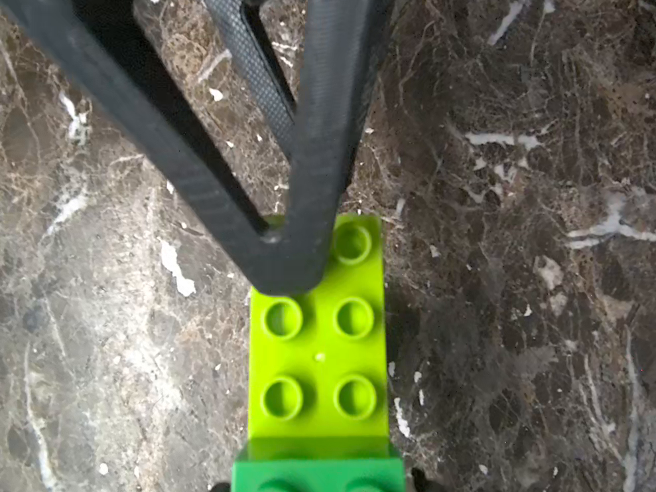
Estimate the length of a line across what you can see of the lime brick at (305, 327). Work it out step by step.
True span ≈ 3.0 cm
Edges: (251, 327), (384, 327)
Span in the image = 384 − 251 = 133 px
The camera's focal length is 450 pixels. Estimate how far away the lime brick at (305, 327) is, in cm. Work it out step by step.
Depth = focal length × true span / span in the image = 450 × 3.0 / 133 = 10.2 cm
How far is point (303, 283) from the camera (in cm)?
9.5
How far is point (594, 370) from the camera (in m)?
0.221
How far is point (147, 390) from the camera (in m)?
0.223
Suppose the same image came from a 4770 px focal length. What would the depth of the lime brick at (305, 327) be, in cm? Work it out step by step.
Depth = focal length × true span / span in the image = 4770 × 3.0 / 133 = 107.6 cm
